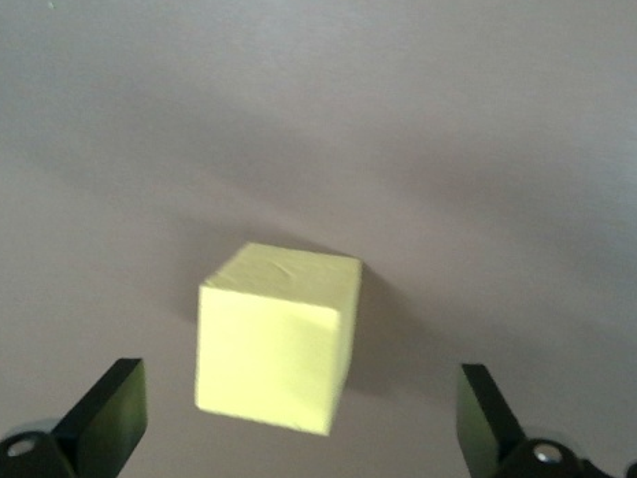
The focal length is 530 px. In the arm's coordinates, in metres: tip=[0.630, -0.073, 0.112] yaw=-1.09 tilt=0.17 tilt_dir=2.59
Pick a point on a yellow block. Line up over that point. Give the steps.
Yellow block: at (278, 307)
Where the gripper would land: (330, 320)
Offset right in the image ≈ -0.021 m
Offset up in the image ≈ 0.004 m
Image right, in the arm's axes = (cos(yaw), sin(yaw)) = (cos(-1.09), sin(-1.09)) = (0.462, -0.887)
Image up, in the arm's axes = (-sin(yaw), cos(yaw)) = (0.887, 0.462)
Move = offset right · image right + offset up · image up = -0.021 · (0.462, -0.887) + 0.004 · (0.887, 0.462) = (-0.006, 0.020) m
Target = tip + move = (0.630, -0.073) + (-0.006, 0.020) = (0.624, -0.053) m
Distance to move = √((-0.006)² + 0.020²) = 0.021 m
Lined up already (within 0.02 m)? 0.021 ≥ 0.02, so no
